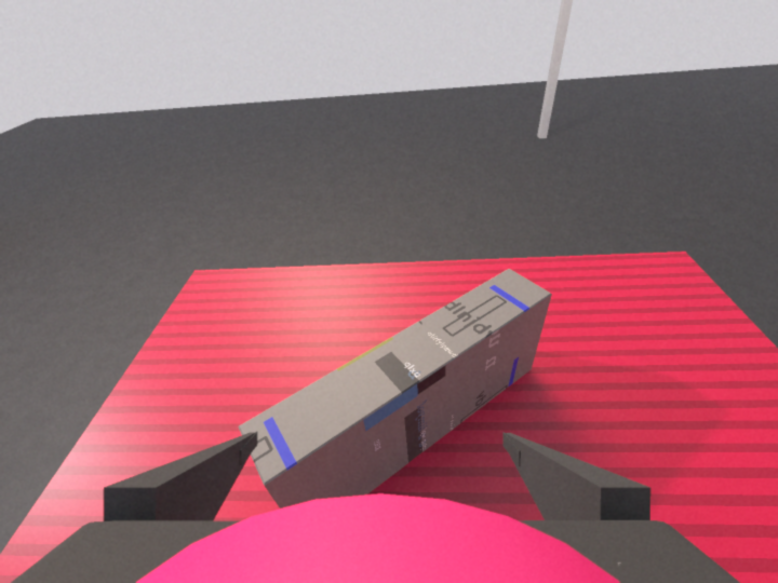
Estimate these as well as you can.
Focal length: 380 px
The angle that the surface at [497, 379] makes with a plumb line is 0 degrees.
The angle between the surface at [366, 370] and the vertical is 90 degrees.
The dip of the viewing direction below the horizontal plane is 41 degrees.
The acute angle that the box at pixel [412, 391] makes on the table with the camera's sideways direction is 35 degrees.
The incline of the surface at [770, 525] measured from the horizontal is 0 degrees.
